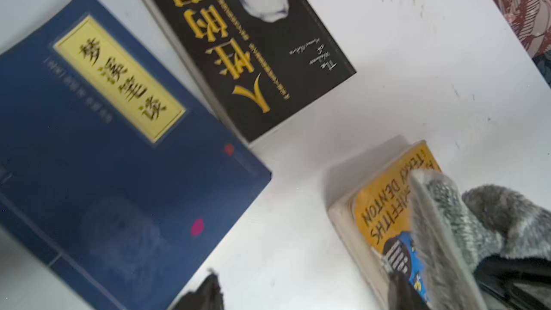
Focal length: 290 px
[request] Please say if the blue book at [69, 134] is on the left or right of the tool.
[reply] Left, no doubt.
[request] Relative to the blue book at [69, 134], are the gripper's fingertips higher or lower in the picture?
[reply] The gripper's fingertips are lower in the picture.
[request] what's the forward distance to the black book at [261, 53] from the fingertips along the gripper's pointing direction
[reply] The black book at [261, 53] is 8.1 inches ahead.
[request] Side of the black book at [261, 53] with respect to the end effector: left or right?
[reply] The answer is left.
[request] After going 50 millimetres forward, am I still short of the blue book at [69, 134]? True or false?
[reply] True
